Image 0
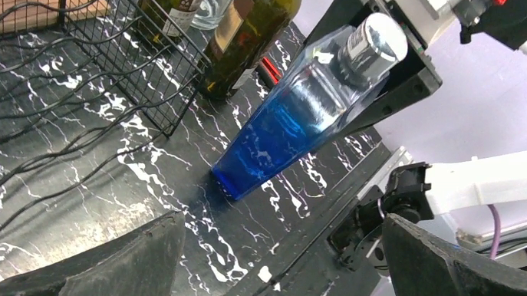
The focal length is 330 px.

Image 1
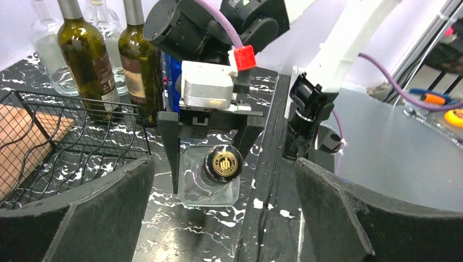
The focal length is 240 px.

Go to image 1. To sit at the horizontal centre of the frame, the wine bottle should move right.
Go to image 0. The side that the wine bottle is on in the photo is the left.
